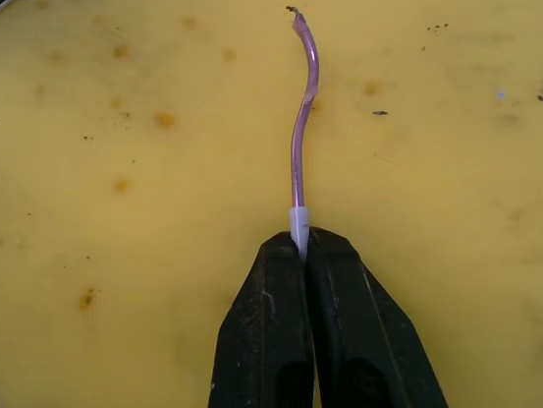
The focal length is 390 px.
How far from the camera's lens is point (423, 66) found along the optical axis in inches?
4.90

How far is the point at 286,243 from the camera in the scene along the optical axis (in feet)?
0.29

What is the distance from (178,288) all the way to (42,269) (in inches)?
1.45

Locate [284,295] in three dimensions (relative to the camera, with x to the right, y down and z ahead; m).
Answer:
(0.002, 0.017, 0.070)

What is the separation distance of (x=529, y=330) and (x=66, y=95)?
0.15 m

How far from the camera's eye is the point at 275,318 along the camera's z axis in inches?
2.59

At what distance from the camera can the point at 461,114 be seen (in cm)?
11.8

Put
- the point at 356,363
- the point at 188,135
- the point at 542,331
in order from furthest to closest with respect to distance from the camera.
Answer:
the point at 188,135 > the point at 542,331 > the point at 356,363

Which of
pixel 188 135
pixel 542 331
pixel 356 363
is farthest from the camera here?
pixel 188 135

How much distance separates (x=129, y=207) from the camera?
0.353 feet

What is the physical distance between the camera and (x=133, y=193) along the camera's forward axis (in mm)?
109

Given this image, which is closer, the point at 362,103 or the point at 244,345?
the point at 244,345

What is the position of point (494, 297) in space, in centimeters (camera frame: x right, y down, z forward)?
(5.6, 2.3, 9.6)

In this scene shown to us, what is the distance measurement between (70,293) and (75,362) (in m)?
0.02

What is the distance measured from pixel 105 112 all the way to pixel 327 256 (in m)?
0.09

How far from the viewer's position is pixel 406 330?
0.07 metres

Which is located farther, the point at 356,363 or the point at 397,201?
the point at 397,201

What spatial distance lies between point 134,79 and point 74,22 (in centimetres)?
3.5

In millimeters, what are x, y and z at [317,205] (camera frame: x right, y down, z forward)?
(13, 1, 105)

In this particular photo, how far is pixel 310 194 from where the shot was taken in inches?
4.19

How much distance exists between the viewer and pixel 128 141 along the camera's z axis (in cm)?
11.6

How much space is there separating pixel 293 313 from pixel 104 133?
8.5 centimetres
